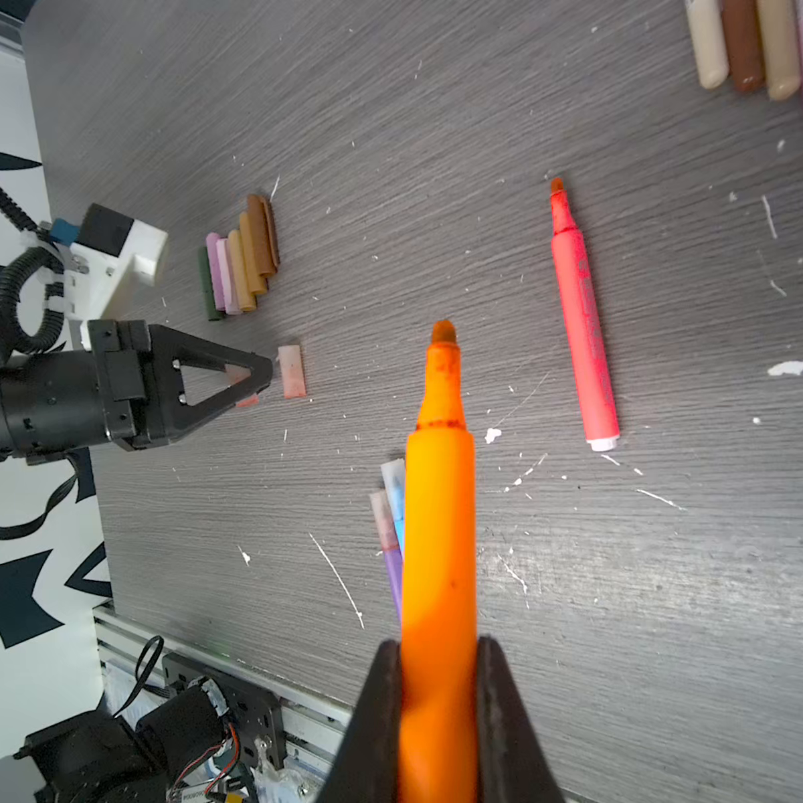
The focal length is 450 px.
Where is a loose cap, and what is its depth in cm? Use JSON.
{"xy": [291, 373], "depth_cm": 34.3}
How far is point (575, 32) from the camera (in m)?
0.213
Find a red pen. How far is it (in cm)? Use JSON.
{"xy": [583, 326], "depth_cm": 21.0}
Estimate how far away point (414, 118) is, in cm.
27.0
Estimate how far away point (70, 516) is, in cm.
63.3
